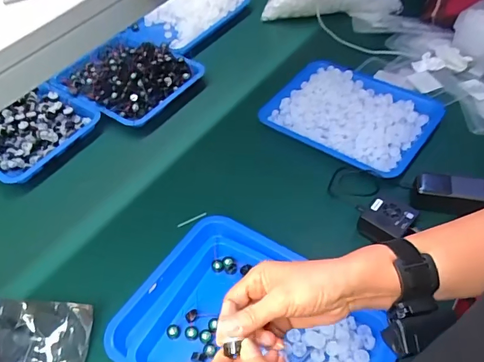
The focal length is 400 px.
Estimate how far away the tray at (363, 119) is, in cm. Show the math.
Opposite edges: (283, 87), (422, 146)
True size: about 32.3 cm
Apparent size = sqrt((422 - 283)^2 + (146 - 87)^2) = 151 px
Distance from the camera = focal length * true size / apparent size = 400 * 32.3 / 151 = 85.6 cm
